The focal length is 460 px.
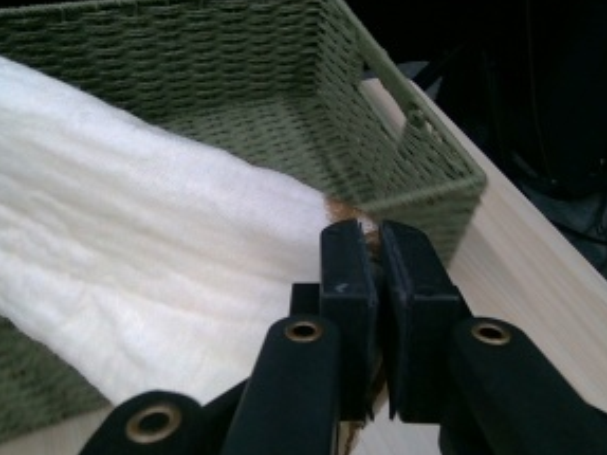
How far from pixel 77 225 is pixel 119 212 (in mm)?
15

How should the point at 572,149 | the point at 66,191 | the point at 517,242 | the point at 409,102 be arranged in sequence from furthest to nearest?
the point at 572,149 → the point at 517,242 → the point at 409,102 → the point at 66,191

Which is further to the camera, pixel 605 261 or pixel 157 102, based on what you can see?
pixel 605 261

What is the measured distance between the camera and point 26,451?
270 mm

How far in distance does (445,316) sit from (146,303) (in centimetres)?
8.6

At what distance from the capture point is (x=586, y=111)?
44.38 inches

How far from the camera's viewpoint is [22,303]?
0.133 metres

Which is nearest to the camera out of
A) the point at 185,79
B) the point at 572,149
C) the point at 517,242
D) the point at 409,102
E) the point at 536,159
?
the point at 409,102

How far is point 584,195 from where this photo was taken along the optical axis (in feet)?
4.422

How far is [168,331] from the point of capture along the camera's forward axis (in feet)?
0.407

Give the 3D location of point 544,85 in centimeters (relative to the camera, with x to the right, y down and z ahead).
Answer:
(64.3, -37.8, 119.0)

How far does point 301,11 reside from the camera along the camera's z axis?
41.8 centimetres

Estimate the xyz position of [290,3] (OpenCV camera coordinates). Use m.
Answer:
(-0.011, -0.201, 0.410)

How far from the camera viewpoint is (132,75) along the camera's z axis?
40.4 cm

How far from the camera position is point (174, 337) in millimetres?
124

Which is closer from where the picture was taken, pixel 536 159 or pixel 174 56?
pixel 174 56

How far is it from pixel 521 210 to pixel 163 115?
34.7cm

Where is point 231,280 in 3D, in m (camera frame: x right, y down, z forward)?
(-0.020, 0.015, 0.133)

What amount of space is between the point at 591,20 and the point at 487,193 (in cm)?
90.8

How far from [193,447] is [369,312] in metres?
0.033

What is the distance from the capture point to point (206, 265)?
0.132 meters

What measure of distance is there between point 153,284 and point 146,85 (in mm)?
334

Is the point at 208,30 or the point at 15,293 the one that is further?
the point at 208,30
